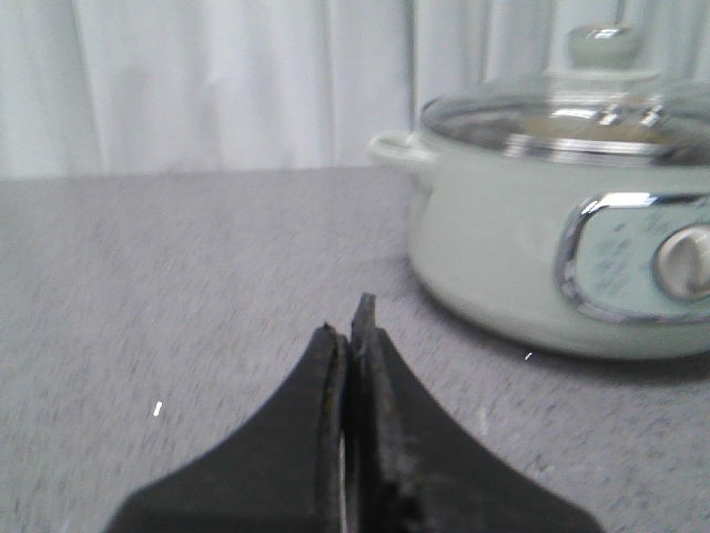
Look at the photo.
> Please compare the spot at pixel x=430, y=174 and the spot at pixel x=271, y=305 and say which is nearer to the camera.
Should be the spot at pixel x=430, y=174.
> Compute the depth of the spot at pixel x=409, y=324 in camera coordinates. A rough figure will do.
About 379 millimetres from the camera.
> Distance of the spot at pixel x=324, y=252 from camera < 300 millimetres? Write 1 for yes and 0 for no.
0
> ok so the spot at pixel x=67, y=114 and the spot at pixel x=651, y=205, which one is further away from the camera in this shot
It would be the spot at pixel x=67, y=114.
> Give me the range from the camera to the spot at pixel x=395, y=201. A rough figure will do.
635 millimetres.
